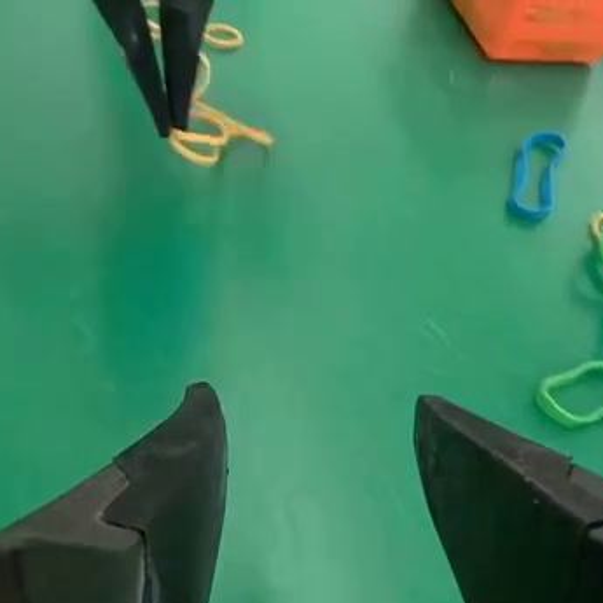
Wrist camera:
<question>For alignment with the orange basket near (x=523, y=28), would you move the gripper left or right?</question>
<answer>right</answer>
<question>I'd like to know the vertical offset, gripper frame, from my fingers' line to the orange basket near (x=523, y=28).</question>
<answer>10.2 centimeters up</answer>
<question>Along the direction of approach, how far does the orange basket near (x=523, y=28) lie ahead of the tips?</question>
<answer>31.1 centimeters</answer>
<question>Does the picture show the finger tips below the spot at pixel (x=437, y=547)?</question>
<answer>no</answer>
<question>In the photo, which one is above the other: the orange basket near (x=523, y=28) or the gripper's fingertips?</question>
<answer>the orange basket near (x=523, y=28)</answer>
